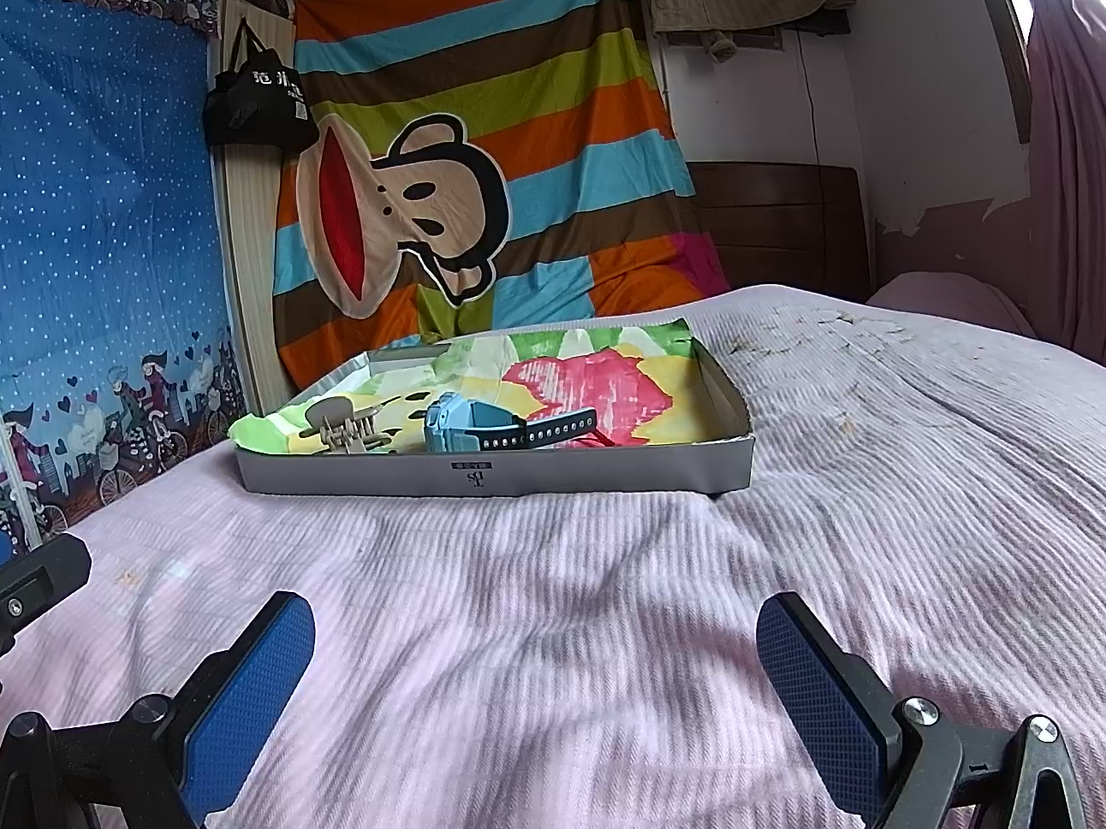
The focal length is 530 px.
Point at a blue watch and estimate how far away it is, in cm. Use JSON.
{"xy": [457, 423], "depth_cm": 34.0}
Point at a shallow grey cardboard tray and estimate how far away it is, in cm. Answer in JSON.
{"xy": [704, 466], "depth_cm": 28.1}
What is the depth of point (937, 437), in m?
0.240
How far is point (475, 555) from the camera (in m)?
0.259
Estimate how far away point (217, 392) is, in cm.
110.2
